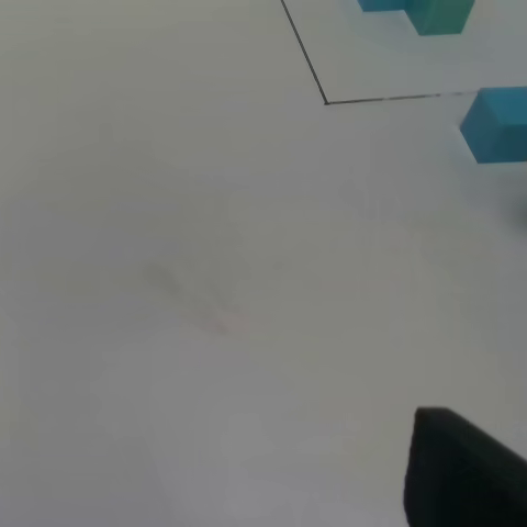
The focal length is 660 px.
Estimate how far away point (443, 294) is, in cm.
43.3
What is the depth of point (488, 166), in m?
0.510
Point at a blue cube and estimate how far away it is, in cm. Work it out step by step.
Location: (500, 124)
Opposite edges: (495, 88), (495, 163)
Apparent size = 163 - 88 = 75 px
Physical size ≈ 5.5 cm
Distance from the camera = focal length * physical size / apparent size = 660 * 5.5 / 75 = 48.4 cm
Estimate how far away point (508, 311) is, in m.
0.431
